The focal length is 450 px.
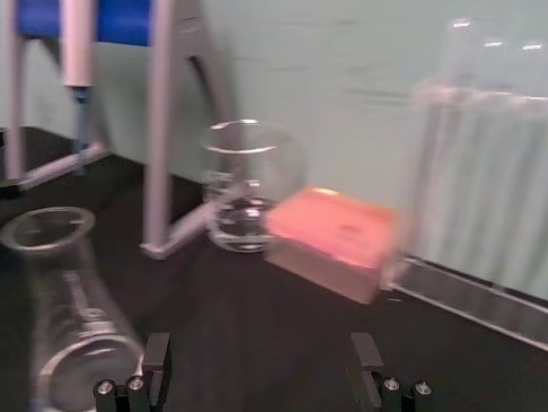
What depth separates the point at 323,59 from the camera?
432 millimetres

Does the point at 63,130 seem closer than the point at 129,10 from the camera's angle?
No

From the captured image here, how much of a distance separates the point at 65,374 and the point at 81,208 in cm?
32.6

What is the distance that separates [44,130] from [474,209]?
2.423 ft

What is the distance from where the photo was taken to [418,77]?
39.0 centimetres

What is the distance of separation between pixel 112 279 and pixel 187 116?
24.2 cm

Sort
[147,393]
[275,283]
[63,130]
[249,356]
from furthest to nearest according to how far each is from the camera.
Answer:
[63,130] → [275,283] → [249,356] → [147,393]

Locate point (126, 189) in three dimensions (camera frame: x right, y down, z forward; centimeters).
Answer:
(-20.2, -2.3, 59.5)

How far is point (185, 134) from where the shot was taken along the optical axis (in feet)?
1.932

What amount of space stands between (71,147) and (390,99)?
0.553 metres

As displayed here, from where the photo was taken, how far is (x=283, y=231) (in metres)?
0.424

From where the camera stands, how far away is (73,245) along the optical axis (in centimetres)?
23.0

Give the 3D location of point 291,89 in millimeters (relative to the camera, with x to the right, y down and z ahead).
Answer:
(18, -122, 468)

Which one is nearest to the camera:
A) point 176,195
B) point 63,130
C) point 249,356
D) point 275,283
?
point 249,356

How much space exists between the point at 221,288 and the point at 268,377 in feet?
0.363

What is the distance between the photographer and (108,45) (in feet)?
1.997

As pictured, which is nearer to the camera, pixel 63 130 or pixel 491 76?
pixel 491 76

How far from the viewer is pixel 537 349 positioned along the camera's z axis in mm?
354

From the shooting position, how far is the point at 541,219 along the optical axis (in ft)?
1.235

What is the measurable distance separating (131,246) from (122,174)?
194mm

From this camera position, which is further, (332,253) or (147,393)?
(332,253)

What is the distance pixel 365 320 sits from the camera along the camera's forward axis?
0.381 m

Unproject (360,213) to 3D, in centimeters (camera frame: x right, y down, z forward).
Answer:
(8.2, 0.8, 43.4)
